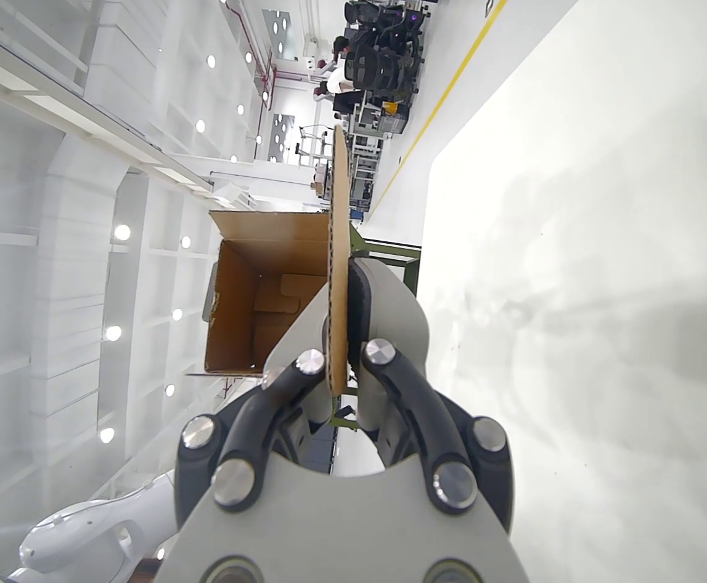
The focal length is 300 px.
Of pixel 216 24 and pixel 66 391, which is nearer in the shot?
pixel 66 391

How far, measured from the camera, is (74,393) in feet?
12.400

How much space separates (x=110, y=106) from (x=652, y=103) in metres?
5.412

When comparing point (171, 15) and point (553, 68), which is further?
point (171, 15)

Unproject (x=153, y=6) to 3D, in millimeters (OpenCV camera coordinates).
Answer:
(-2923, -4140, 3720)

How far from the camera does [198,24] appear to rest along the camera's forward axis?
446.7 centimetres

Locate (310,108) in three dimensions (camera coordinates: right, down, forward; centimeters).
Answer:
(-90.3, -380.6, 584.6)

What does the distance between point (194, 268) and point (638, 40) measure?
21.397ft

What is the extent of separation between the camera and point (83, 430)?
3.889 m

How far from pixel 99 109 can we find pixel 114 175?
3.226 feet

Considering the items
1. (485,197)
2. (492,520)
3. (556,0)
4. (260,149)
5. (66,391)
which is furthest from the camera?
(260,149)

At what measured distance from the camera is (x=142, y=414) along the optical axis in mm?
4762

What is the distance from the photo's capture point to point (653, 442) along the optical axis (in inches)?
5.80

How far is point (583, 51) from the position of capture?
21.5 cm

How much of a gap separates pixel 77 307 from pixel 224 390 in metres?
3.593

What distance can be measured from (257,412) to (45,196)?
5.210 m

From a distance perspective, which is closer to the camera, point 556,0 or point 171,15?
point 556,0

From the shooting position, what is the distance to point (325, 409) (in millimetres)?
89

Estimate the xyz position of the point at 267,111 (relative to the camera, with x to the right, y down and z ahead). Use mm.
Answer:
(-1864, -3886, 6052)

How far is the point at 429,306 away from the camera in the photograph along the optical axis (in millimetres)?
544

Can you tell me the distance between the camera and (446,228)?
19.51 inches

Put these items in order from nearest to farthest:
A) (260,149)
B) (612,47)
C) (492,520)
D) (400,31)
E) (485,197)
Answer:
(492,520) → (612,47) → (485,197) → (400,31) → (260,149)

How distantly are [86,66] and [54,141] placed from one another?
3.375ft
